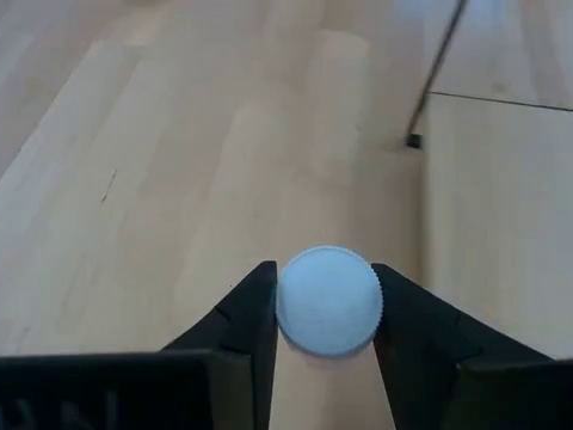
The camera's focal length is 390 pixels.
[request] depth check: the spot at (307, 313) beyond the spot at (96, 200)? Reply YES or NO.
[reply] NO.
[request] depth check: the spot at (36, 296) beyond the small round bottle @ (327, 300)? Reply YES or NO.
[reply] YES.
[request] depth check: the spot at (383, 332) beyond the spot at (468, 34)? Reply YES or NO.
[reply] NO.
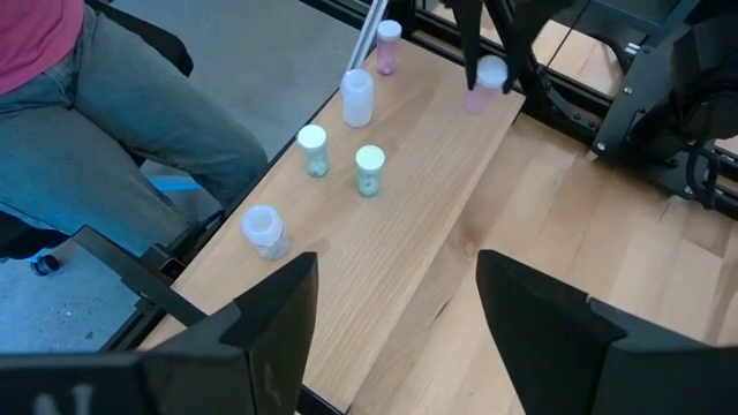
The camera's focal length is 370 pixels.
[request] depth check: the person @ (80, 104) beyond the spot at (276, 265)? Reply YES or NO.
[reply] YES.
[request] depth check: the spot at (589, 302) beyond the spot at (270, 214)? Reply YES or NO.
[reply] NO.
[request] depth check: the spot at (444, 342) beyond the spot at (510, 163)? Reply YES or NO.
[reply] NO.
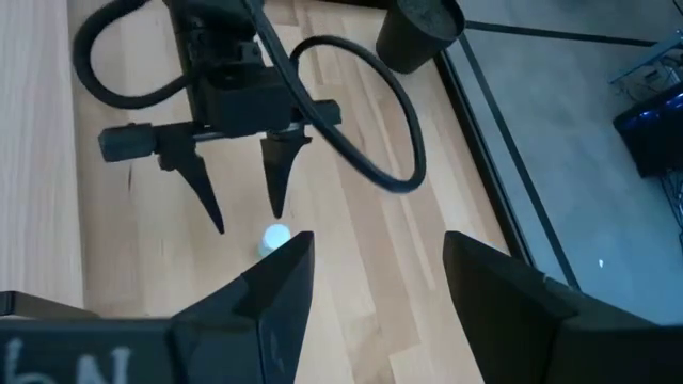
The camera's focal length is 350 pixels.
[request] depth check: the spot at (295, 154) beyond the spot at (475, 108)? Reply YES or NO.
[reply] NO.
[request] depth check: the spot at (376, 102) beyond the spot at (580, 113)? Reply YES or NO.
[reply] NO.
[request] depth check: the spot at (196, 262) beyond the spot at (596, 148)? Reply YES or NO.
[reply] NO.
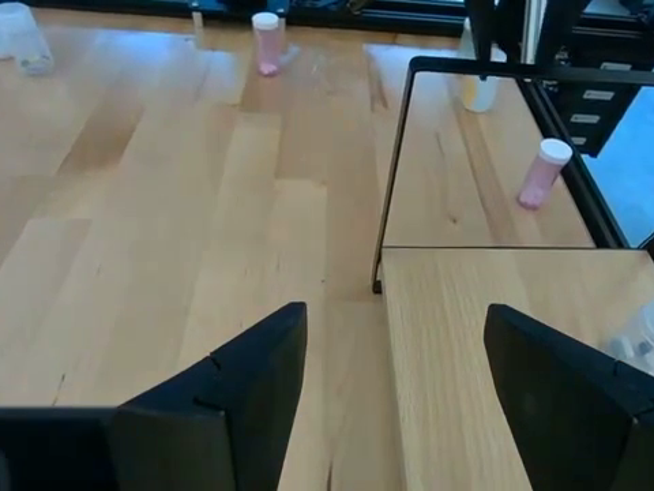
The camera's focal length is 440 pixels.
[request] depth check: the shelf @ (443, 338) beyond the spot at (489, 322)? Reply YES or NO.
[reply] YES.
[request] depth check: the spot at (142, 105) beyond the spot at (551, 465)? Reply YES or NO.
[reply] YES.
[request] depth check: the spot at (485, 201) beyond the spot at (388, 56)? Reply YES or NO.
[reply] NO.
